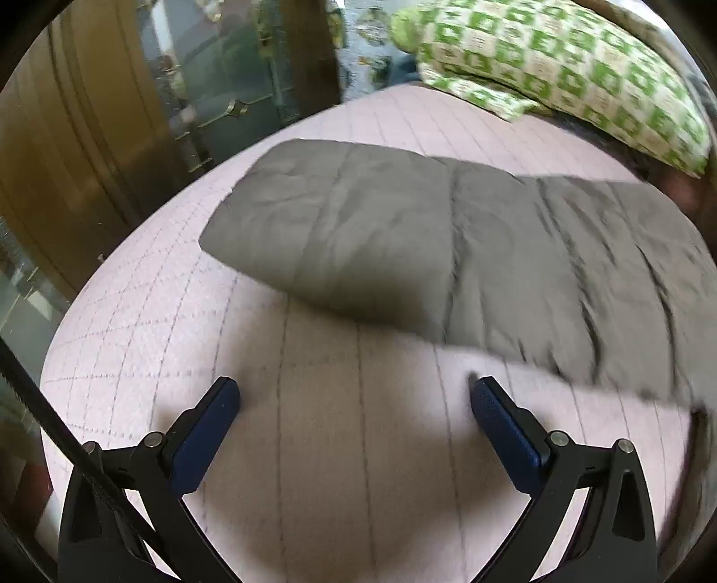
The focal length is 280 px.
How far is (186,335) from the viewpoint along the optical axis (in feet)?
0.428

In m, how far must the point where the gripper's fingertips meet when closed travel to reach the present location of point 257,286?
0.070

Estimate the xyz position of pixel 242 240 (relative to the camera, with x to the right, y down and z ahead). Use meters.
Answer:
(-0.059, -0.031, 0.131)

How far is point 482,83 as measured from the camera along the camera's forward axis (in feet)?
0.897

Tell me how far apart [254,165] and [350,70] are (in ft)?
1.945

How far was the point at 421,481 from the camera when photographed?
0.282 ft

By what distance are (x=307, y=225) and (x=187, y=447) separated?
109 mm

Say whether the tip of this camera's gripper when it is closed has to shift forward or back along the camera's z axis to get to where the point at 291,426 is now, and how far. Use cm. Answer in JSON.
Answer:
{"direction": "back", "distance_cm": 2.9}

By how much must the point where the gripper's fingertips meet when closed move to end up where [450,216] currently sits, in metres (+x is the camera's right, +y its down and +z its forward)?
(0.048, -0.078, 0.002)

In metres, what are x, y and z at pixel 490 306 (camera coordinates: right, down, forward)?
(0.057, 0.003, 0.109)

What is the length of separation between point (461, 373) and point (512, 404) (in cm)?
3.0

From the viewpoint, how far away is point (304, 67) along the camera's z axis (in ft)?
1.781

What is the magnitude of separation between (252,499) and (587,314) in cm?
17.0

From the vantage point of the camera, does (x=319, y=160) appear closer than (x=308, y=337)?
No

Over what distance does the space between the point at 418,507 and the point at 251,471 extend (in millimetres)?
68

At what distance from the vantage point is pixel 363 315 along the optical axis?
117 millimetres

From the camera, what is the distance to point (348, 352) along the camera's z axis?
119mm

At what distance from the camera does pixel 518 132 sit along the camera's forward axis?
233 mm

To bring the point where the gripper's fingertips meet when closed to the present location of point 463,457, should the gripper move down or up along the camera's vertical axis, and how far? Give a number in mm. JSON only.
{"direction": "down", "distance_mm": 26}

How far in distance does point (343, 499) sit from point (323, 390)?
0.152 feet

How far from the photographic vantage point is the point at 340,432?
0.327 feet

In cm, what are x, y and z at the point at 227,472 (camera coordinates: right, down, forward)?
(-5.5, 7.3, 9.0)

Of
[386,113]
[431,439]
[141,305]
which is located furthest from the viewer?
[386,113]

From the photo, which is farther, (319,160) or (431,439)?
(319,160)

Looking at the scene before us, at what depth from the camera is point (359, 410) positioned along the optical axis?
0.105m

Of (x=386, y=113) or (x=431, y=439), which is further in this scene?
(x=386, y=113)

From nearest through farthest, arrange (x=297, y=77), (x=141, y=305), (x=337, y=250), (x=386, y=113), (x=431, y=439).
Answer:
1. (x=431, y=439)
2. (x=337, y=250)
3. (x=141, y=305)
4. (x=386, y=113)
5. (x=297, y=77)
